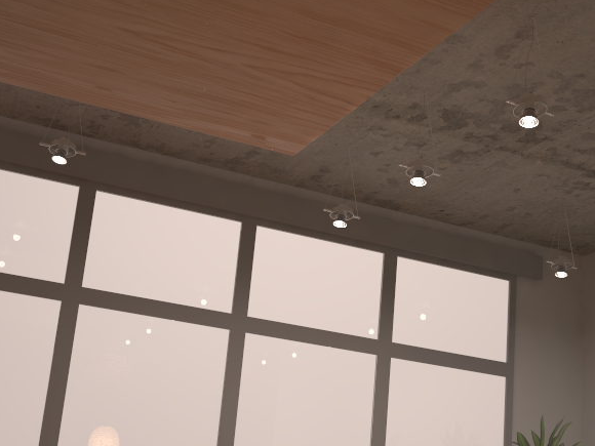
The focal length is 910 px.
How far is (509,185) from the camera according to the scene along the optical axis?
5539 mm

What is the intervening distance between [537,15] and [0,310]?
124 inches

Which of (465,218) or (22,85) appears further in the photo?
(465,218)

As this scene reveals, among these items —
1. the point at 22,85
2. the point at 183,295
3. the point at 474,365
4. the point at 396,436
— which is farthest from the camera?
the point at 474,365

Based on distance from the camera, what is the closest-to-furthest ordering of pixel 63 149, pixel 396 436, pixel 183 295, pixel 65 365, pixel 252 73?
pixel 252 73 → pixel 63 149 → pixel 65 365 → pixel 183 295 → pixel 396 436

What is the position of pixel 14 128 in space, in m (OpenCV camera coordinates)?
(-1.63, -0.54, 5.24)

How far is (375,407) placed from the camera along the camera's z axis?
573cm

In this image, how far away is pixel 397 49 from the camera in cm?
253

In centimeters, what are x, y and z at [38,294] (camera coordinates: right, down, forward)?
(-145, 40, 504)

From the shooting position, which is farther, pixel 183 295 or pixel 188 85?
pixel 183 295

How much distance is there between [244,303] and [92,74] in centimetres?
288

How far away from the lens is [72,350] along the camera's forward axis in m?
5.05

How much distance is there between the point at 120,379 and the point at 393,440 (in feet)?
5.94

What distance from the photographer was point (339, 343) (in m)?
5.74

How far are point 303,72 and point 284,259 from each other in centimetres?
311

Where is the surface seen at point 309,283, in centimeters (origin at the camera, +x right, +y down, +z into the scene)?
(7, 39, 576)

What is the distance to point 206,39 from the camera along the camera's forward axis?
2564 mm

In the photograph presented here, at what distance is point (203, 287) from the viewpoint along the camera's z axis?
5.46 m

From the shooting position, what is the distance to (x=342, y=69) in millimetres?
2661

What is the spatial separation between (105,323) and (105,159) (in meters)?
0.97

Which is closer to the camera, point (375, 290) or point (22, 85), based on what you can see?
point (22, 85)

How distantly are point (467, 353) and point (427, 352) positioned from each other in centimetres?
32

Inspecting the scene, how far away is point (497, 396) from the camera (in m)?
6.14
